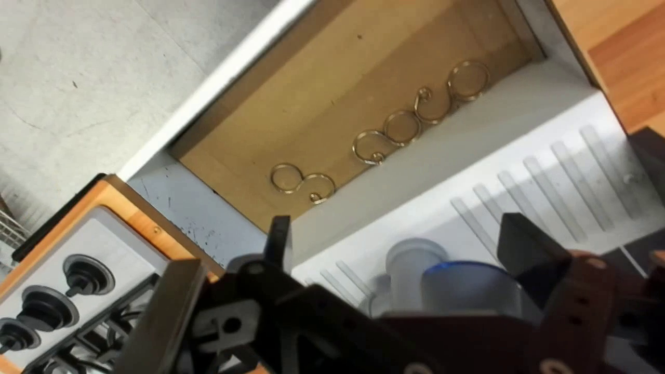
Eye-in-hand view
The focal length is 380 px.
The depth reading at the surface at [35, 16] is 34.1in.
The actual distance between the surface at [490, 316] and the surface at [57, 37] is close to 43.4in.
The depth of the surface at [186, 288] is 4.0in.
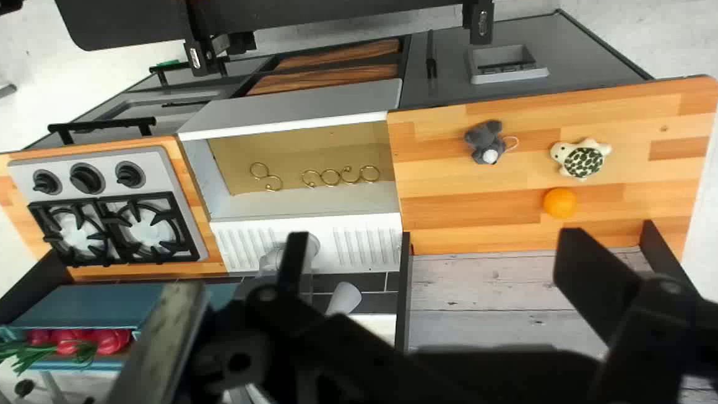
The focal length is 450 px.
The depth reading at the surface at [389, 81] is 28.5in.
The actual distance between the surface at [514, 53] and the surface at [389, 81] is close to 7.8in.
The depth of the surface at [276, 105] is 28.7in.
